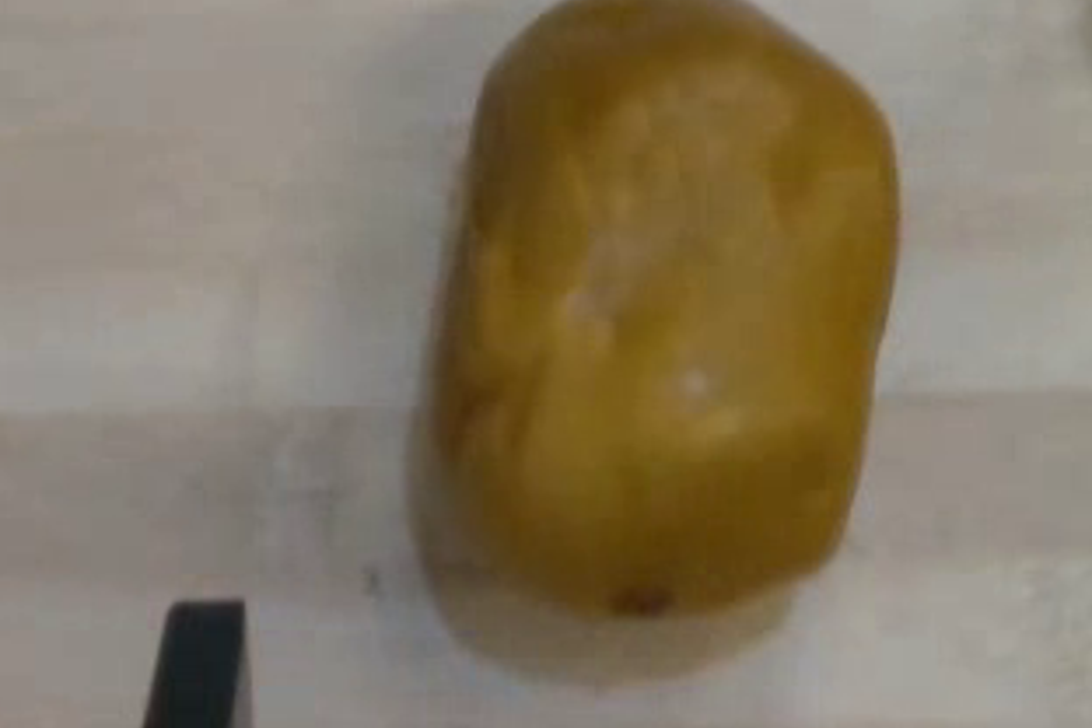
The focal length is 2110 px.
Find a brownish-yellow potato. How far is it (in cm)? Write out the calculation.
Pixel: (677, 250)
Opposite edges: (451, 264), (879, 337)
Size in the image = sqrt((879 - 451)^2 + (337 - 264)^2) = 434 px
Real size: about 5.6 cm
Distance from the camera = focal length * real size / size in the image = 2110 * 5.6 / 434 = 27.2 cm
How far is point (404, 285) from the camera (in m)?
0.33
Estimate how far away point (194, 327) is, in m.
0.33
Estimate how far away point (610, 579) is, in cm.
26.9
